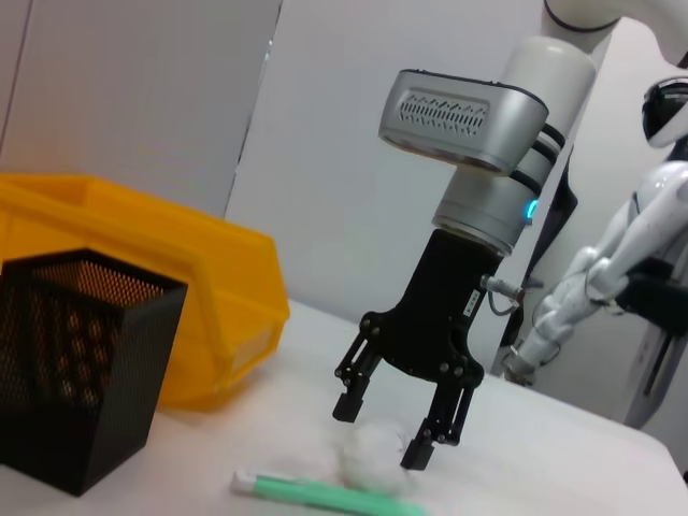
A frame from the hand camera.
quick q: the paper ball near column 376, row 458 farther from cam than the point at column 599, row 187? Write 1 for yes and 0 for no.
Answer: 0
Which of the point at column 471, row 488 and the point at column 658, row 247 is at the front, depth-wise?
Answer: the point at column 471, row 488
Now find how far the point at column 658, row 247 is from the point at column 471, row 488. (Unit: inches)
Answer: ~61.7 inches
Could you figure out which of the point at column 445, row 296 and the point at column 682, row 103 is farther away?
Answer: the point at column 682, row 103
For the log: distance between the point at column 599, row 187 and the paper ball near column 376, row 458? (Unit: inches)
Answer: ~95.3 inches
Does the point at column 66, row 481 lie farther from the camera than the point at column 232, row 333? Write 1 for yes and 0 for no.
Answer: 0
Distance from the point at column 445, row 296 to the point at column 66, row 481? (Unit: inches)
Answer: ~9.7 inches
